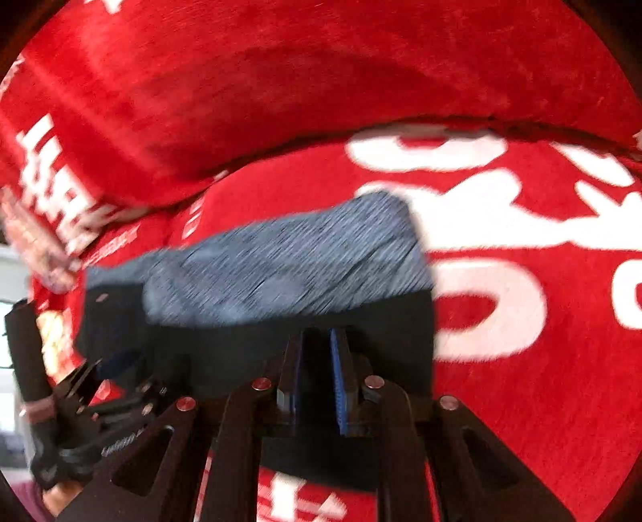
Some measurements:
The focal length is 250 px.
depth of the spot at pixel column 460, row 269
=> Looks like 13.6 centimetres.
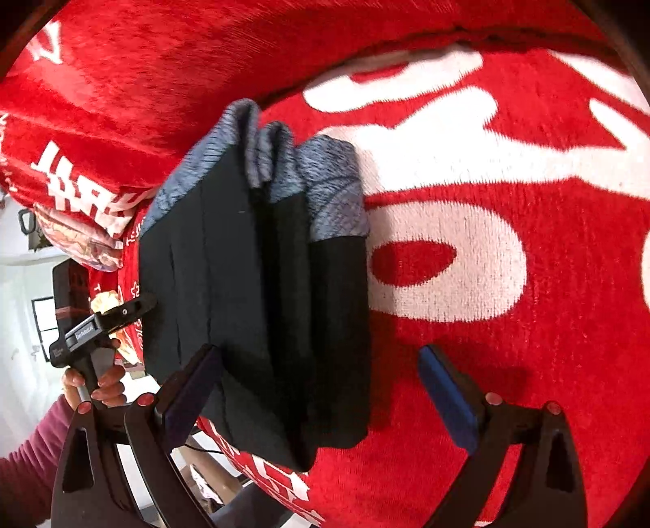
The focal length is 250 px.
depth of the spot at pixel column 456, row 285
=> Looks like 10.5 centimetres.
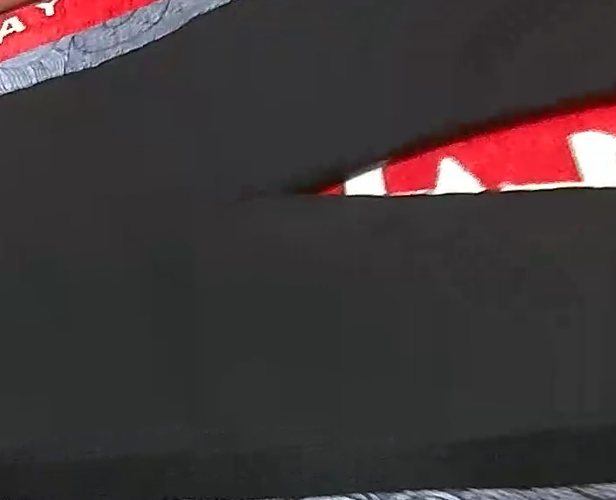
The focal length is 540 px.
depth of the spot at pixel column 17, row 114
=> Looks like 31.7 centimetres.
